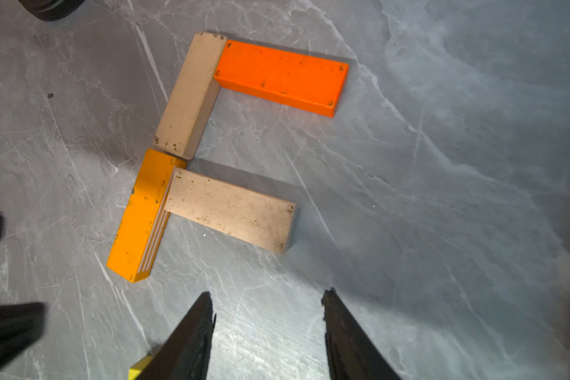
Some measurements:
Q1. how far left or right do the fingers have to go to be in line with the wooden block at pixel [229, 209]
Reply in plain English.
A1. I'd say 26 millimeters to the left.

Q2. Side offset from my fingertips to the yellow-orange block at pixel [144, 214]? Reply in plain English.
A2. 90 millimeters to the left.

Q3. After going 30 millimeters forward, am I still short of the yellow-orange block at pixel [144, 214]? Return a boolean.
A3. true

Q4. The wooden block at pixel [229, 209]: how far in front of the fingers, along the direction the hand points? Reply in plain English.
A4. Approximately 55 millimeters.

